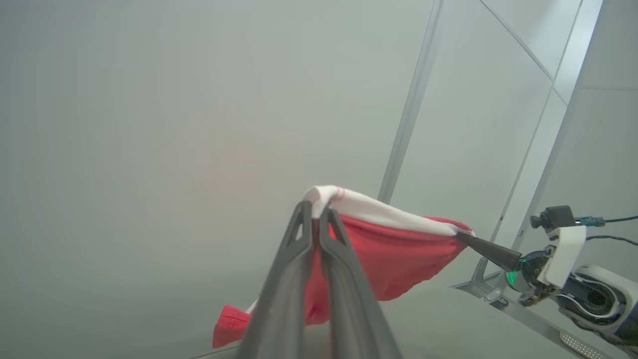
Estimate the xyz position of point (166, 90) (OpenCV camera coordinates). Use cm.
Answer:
(-24.3, -16.0, 38.0)

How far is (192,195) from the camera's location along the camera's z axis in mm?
476

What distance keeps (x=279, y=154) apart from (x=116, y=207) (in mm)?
313

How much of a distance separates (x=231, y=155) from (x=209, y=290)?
0.329 metres

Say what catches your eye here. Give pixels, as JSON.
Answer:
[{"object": "white band", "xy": [389, 212]}]

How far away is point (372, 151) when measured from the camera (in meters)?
0.683

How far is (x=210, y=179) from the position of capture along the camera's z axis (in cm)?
48.3

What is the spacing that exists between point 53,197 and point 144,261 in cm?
18.5

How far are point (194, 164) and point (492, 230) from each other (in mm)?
1517

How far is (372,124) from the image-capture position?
646mm

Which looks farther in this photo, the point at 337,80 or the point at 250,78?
the point at 337,80

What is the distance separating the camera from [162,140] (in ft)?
1.339

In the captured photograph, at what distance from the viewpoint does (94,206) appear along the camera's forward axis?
1.294ft

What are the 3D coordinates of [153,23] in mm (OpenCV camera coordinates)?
(-236, -238, 334)

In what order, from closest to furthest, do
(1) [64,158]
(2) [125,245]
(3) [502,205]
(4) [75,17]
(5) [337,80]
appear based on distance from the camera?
(4) [75,17] < (1) [64,158] < (2) [125,245] < (5) [337,80] < (3) [502,205]

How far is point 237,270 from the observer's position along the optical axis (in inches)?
23.46

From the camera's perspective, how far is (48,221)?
36.6 centimetres

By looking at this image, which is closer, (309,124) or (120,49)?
(120,49)
